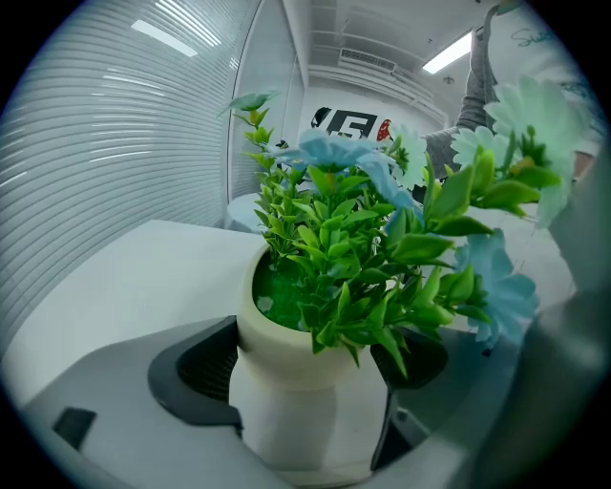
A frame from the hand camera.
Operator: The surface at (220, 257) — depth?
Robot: 22 cm
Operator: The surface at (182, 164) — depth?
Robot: 41 cm
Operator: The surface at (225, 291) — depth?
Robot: 16 cm
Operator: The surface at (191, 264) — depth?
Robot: 19 cm
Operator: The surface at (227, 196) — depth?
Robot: 77 cm
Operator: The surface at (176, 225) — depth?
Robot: 28 cm
